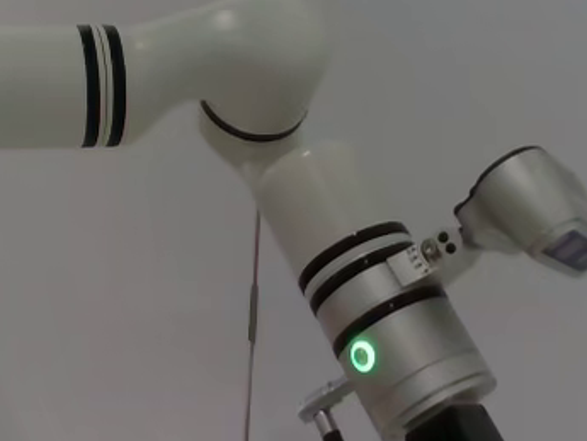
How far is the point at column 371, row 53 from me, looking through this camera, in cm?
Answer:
It's about 74.5 centimeters away.
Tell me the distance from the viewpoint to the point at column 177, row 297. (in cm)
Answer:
The depth is 73.5 centimeters.
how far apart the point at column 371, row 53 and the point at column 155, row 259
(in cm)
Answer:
Close to 21.5 centimeters.
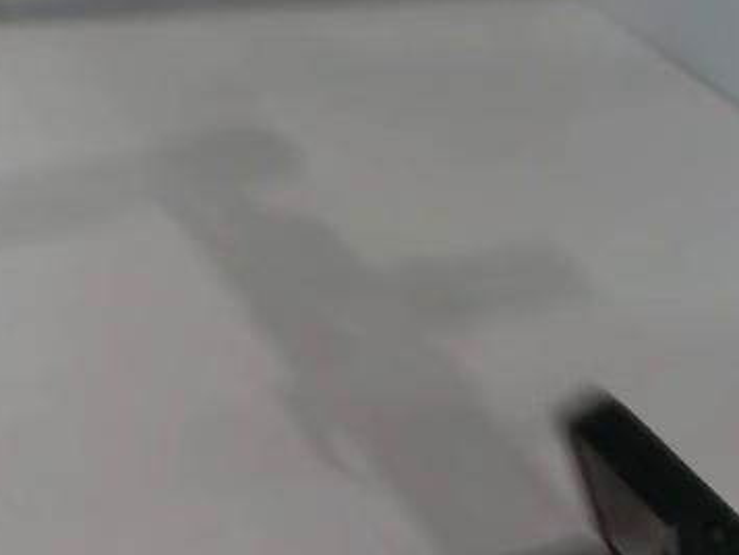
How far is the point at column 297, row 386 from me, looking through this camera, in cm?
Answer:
It's about 49.4 centimeters away.
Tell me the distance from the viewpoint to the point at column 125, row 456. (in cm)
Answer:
The depth is 45.3 centimeters.
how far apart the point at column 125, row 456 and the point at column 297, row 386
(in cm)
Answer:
Close to 7.6 centimeters.
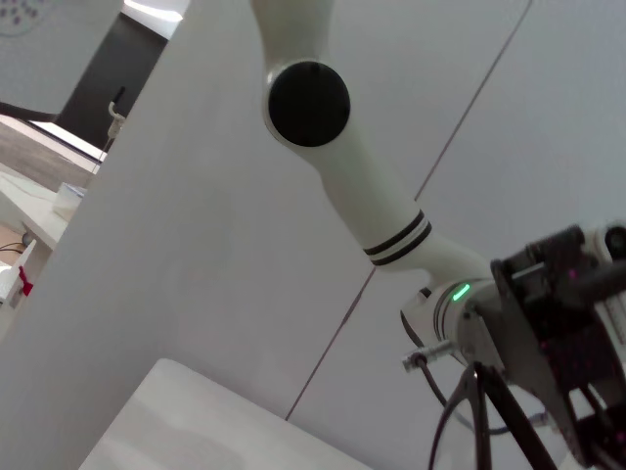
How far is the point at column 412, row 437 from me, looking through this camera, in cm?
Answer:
It's about 80.6 centimeters away.
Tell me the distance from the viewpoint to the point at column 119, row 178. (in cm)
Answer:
The depth is 74.4 centimeters.
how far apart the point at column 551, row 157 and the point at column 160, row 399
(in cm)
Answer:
Close to 56.4 centimeters.
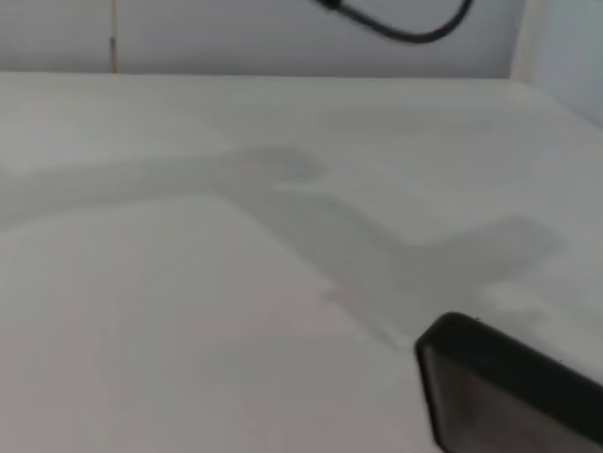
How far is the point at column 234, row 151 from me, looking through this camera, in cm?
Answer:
It's about 52.9 centimeters away.
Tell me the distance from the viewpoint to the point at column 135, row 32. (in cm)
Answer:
The depth is 63.0 centimeters.
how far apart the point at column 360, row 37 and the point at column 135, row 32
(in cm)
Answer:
Close to 19.0 centimeters.
